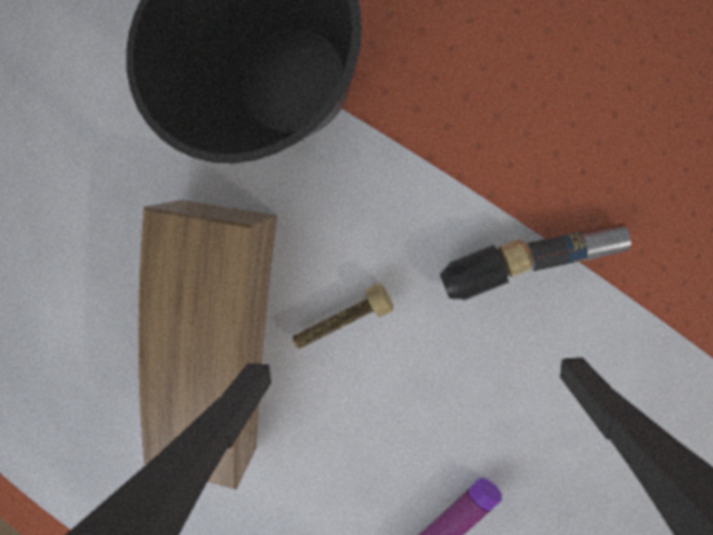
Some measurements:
**Depth of the bolt seen at (348, 315) from the viewer? Roughly is fine. Reply in plain English.**
The picture puts the bolt seen at (348, 315) at a depth of 23 cm.

**Judging from the image, how far is the marker seen at (448, 528) from the cup seen at (244, 43)? Roughly is fine. Reply in plain English.**
From the marker seen at (448, 528) to the cup seen at (244, 43) it is 27 cm.

**From the camera, how far is the block seen at (199, 318)? Roughly is fine. Reply in plain English.**
Relative to the camera, the block seen at (199, 318) sits at a depth of 20 cm.

**How much is the distance from the battery seen at (579, 247) to the point at (707, 79)? Roughly is fine. Reply in plain English.**
The straight-line distance between the battery seen at (579, 247) and the point at (707, 79) is 12 cm.

**How far off is the cup seen at (244, 43) from whoever took this picture? Roughly is fine. Reply in plain English.**
From the viewpoint of this photo, the cup seen at (244, 43) is 21 cm away.

**Distance between the plug seen at (485, 270) and the bolt seen at (348, 315) please
Roughly is fine. Reply in plain English.**
Taking depth into account, the plug seen at (485, 270) and the bolt seen at (348, 315) are 7 cm apart.

**What is the depth value of the point at (696, 14)? Roughly is fine. Reply in plain English.**
The depth of the point at (696, 14) is 19 cm.

**how far is it the block seen at (199, 318) to the point at (696, 14)
Roughly is fine. Reply in plain English.**
The 3D distance between the block seen at (199, 318) and the point at (696, 14) comes to 29 cm.

